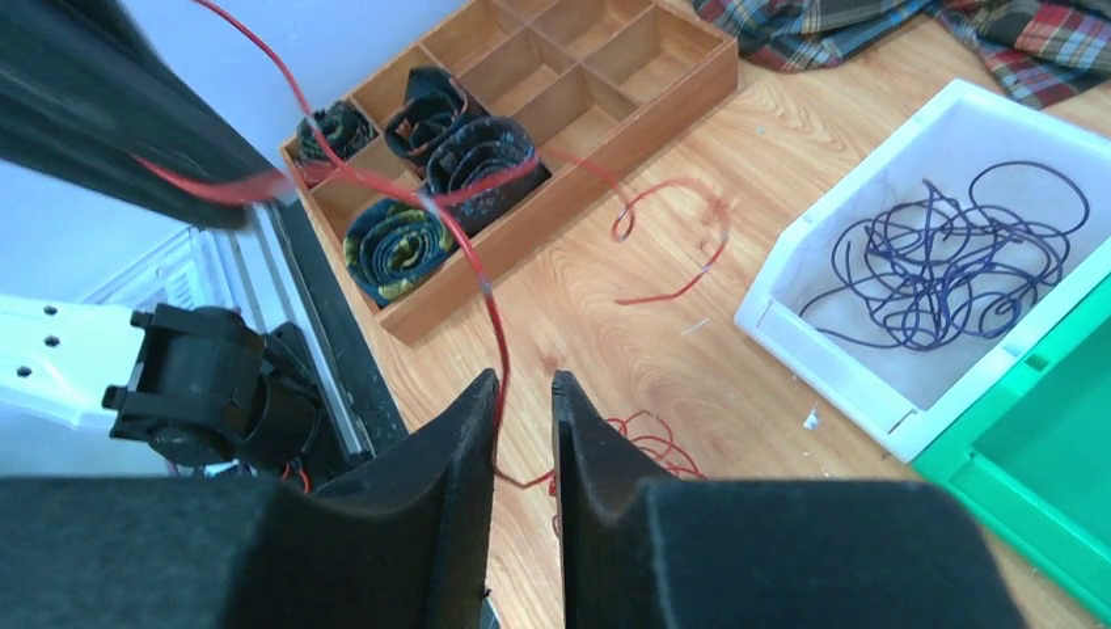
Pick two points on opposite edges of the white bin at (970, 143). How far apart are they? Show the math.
Physical size ≈ 12.4 cm
Edges: (860, 165), (1031, 347)
Size in pixels = √((1031 − 860)² + (347 − 165)²) = 250 px
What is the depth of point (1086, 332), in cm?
24.5
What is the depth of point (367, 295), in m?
0.42
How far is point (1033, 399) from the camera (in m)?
0.30
